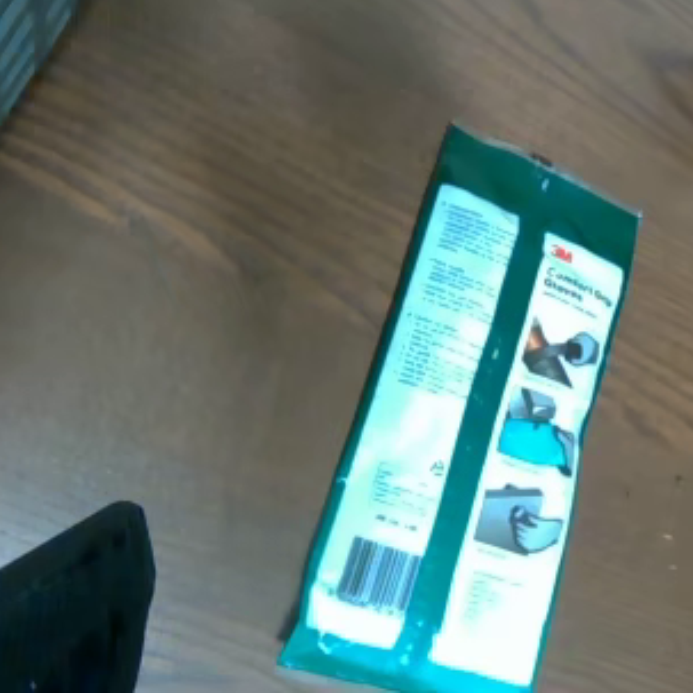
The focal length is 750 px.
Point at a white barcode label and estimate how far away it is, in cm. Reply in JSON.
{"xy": [378, 577], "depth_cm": 36.6}
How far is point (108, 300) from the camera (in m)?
0.36
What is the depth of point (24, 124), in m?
0.36
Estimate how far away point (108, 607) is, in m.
0.09
